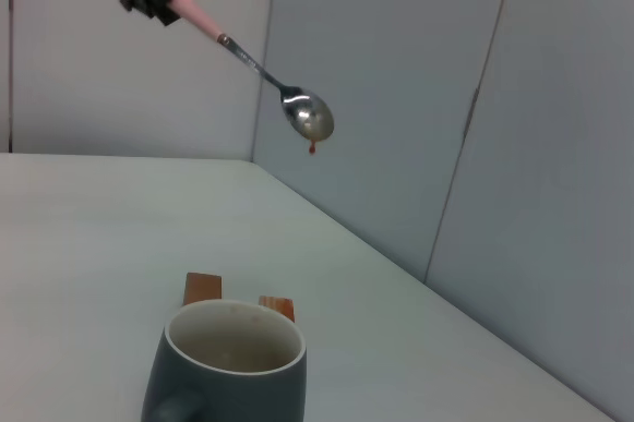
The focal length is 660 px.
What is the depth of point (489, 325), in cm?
63.6
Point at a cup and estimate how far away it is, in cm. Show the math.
Location: (229, 420)
Endpoints: (148, 389), (302, 415)
Apparent size = √((302 - 148)² + (415 - 389)²) = 156 px
Actual size ≈ 8.7 cm
Depth = focal length · actual size / apparent size = 660 · 8.7 / 156 = 36.8 cm
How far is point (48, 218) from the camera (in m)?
0.68
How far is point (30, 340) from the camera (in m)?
0.48
